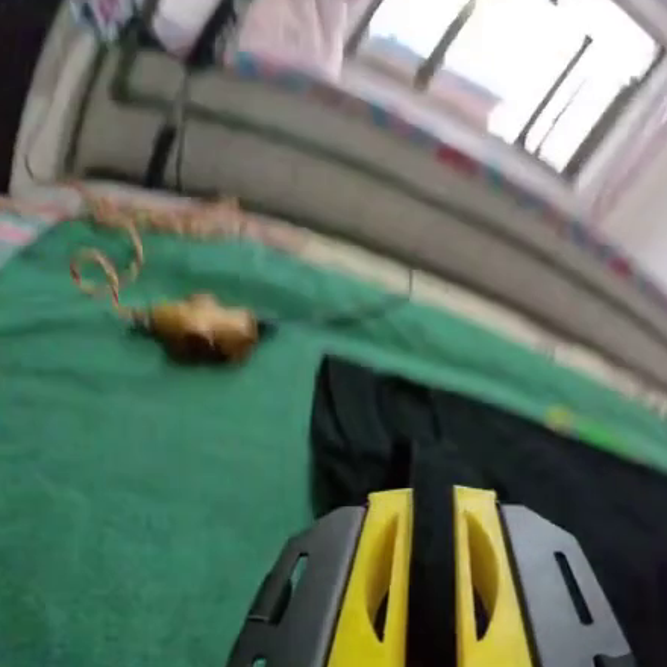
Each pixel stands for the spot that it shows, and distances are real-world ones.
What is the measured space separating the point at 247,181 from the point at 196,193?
0.158m

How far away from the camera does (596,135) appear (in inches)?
129.98

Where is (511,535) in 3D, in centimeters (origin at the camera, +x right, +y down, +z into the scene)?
(4.1, 4.6, 8.6)

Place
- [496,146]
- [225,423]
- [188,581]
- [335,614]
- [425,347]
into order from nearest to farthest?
[335,614] < [188,581] < [225,423] < [425,347] < [496,146]

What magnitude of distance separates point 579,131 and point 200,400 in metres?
4.128

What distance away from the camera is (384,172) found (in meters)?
1.344

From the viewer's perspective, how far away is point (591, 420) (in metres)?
0.673

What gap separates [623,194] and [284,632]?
14.012ft

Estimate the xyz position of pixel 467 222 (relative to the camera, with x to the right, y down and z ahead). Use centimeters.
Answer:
(42.3, -39.1, 142.3)

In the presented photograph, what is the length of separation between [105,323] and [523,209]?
135.2 centimetres

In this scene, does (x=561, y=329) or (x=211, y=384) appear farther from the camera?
(x=561, y=329)

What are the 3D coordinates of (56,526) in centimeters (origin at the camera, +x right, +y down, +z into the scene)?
(-17.4, 9.6, 22.0)

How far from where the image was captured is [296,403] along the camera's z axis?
0.411m

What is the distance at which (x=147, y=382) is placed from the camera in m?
0.367

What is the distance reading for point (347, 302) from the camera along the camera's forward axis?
0.644 metres

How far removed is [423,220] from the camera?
1.422 metres

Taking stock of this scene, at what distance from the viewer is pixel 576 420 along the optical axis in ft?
2.123

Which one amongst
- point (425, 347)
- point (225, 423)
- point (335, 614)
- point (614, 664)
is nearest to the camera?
point (614, 664)

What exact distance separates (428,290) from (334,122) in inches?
26.28

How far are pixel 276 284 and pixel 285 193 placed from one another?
0.844m

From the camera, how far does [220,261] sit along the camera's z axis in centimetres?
62.4

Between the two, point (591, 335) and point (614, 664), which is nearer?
point (614, 664)

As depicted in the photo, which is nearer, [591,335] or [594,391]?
[594,391]
